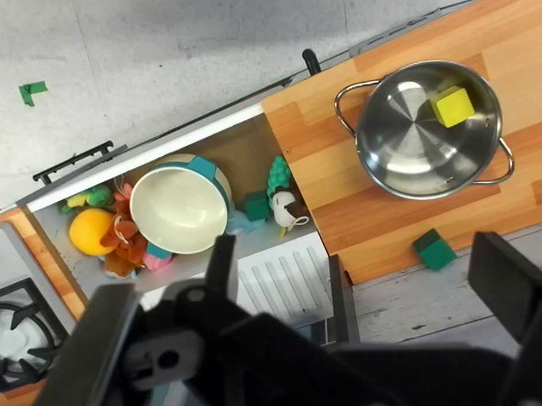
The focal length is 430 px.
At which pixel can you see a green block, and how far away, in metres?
[435,250], 0.487 metres

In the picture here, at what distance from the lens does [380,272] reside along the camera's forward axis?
1.744 feet

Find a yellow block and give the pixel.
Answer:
[452, 106]

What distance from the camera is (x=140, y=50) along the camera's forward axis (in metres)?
1.044

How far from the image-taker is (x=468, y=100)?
0.416 metres

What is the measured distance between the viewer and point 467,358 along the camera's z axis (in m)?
0.090

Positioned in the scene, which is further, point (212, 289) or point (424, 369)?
point (212, 289)

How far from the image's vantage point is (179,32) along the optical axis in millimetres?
1019

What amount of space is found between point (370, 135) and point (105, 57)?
85.2 cm

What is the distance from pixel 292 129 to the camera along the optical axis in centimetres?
48.1

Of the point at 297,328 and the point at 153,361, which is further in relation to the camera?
the point at 297,328

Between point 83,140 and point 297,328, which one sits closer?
point 297,328

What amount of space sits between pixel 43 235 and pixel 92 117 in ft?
2.052

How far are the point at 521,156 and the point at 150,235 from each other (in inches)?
18.08

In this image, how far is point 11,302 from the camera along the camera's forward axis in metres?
0.579

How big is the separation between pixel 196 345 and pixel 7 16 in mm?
1216

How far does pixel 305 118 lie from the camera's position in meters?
0.475

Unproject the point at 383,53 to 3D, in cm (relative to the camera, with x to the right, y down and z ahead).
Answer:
(11.7, -15.5, 44.1)

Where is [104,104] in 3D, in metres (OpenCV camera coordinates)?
(-0.416, -0.248, 1.101)
